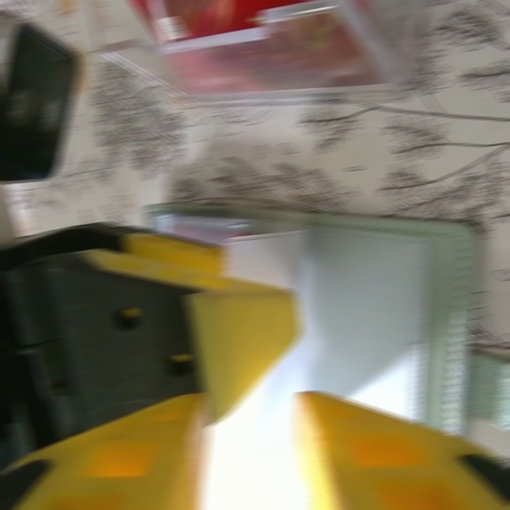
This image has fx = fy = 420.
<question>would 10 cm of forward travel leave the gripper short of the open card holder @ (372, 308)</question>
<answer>nope</answer>
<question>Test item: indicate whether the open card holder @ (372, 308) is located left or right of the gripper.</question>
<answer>right</answer>
